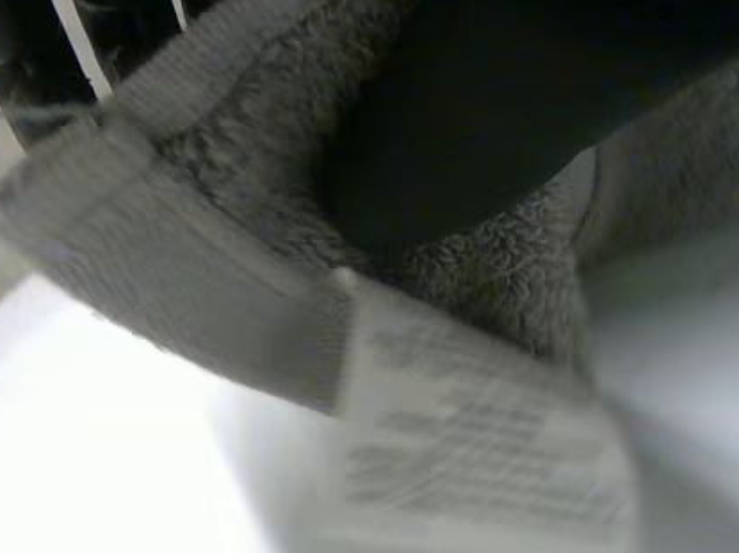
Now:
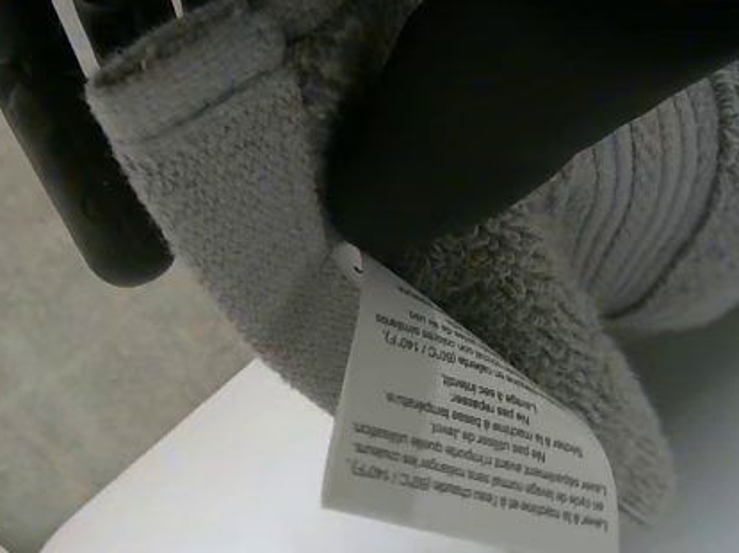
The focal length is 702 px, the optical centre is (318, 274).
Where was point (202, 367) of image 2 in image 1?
[4, 251]
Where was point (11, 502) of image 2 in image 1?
out of view
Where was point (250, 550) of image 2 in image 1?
[1, 427]
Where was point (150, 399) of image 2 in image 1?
out of view
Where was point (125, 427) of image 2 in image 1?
out of view
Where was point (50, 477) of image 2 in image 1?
out of view
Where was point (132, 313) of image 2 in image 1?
out of view
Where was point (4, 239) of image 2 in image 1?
out of view
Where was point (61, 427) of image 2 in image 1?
out of view
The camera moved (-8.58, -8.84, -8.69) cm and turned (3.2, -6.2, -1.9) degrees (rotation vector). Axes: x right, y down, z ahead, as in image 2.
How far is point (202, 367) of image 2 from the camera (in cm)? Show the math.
Match in image 1: (4, 251)
Lens distortion: small
With the camera's turn undone = (4, 251) rotated by (-3.2, 6.2, 1.9) degrees = (92, 282)
Disparity in x = 92 - 202 = -110 px
Pixels from centre = 92 - 318 = -226 px
Depth = (focal length × move right - pixels from centre × move ahead) / disparity = (702 × (-8.58) - (-226) × (-8.69)) / (-110) = (-6023.16 - 1963.94) / (-110) = -7987.1 / (-110) = 72.6 cm
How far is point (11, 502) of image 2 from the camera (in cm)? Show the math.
Match in image 1: out of view, so can't triangulate
Depth by eye ≈ 68.7 cm
